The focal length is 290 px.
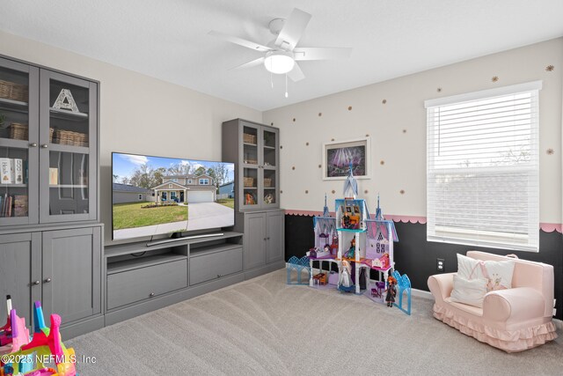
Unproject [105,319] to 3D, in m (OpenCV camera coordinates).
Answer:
(-1.60, 1.19, 2.67)

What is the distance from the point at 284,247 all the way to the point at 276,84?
2.48 m

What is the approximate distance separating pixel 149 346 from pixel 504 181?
139 inches

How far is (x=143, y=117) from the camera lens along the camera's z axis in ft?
11.3

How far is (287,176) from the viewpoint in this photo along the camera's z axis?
471 centimetres

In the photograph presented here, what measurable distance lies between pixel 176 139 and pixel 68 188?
58.3 inches

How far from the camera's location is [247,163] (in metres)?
4.32

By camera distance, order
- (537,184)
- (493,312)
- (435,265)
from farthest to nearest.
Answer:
(435,265), (537,184), (493,312)

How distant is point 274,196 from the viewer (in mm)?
4723

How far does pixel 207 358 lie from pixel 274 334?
601mm

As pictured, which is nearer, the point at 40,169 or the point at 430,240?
the point at 40,169

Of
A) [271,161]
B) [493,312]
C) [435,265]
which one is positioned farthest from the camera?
[271,161]

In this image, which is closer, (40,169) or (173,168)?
(40,169)

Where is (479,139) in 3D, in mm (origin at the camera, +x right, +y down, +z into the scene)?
(2033, -496, 3021)

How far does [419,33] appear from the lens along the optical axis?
2.54 meters

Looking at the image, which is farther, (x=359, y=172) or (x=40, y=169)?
(x=359, y=172)

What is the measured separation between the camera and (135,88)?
335 centimetres

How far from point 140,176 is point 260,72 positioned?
5.78 ft

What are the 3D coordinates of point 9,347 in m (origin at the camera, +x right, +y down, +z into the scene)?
(-1.20, 0.70, 1.30)

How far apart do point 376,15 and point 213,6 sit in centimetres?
125

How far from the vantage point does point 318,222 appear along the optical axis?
403 cm

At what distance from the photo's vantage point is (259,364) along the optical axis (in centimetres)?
209

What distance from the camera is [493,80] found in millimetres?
2953
